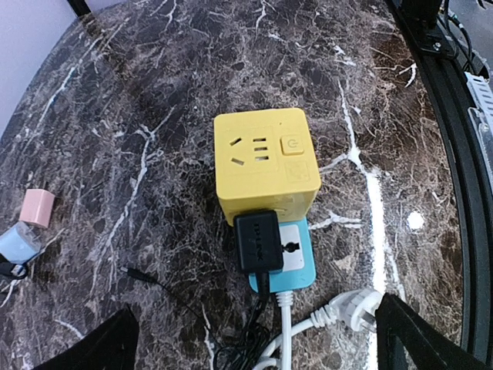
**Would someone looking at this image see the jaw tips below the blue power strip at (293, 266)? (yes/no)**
Yes

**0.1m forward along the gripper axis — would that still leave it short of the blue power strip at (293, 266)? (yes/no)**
No

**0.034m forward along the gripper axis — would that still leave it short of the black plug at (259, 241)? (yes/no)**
Yes

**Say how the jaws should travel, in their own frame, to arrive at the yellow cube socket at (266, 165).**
0.012m right; 0.037m up; 0.079m forward

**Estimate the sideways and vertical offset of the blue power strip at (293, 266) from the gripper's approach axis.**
0.035m right; 0.039m down

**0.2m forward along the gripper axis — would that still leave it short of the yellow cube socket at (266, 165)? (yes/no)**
No

